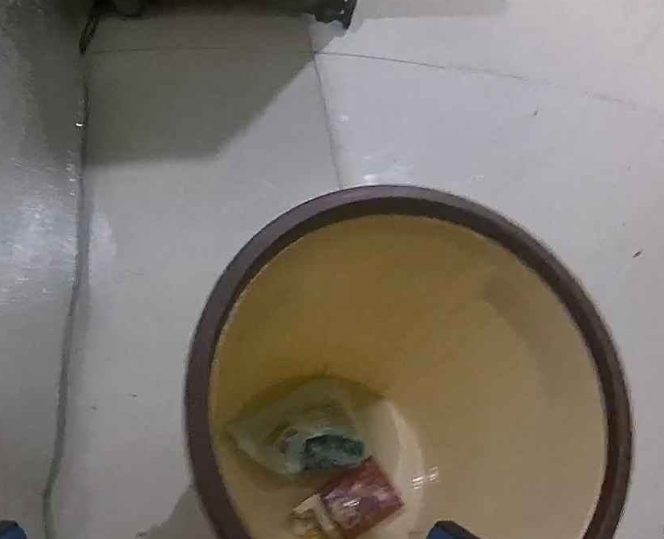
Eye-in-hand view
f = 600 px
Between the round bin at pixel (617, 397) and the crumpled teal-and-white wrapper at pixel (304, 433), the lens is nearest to the round bin.
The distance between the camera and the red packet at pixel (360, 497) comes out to 481 mm.
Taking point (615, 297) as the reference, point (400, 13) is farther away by 158 mm.
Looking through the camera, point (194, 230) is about 593 mm away.
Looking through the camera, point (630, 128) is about 862 mm away.
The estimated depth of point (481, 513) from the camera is 411 mm.
